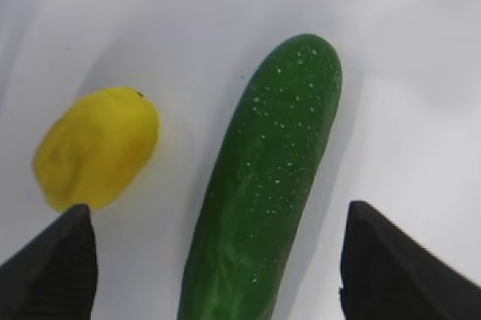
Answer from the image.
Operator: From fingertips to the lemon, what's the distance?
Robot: approximately 4.7 inches
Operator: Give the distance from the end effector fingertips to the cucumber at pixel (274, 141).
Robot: approximately 3.5 inches
